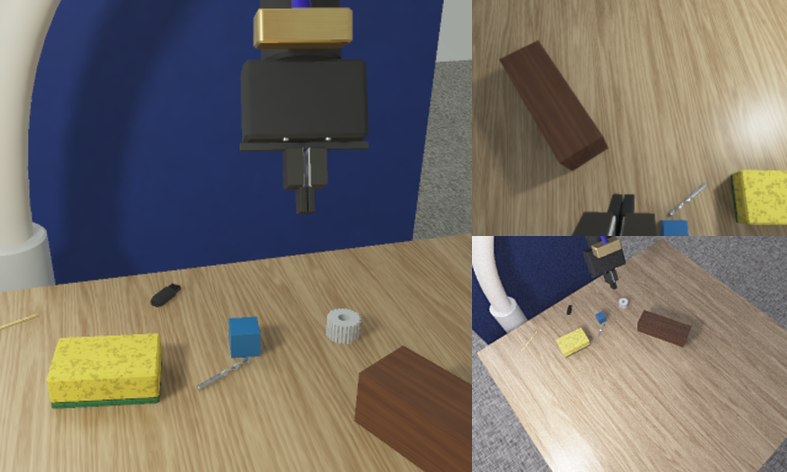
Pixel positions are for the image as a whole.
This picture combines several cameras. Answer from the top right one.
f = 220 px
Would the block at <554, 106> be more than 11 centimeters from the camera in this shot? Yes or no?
Yes
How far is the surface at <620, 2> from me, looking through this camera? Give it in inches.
15.7 inches
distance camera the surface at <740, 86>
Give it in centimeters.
32.3 centimeters
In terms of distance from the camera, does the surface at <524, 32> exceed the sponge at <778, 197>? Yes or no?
Yes
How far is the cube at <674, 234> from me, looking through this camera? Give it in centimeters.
22.0 centimeters
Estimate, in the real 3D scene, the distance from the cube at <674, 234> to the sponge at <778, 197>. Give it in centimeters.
12.3 centimeters
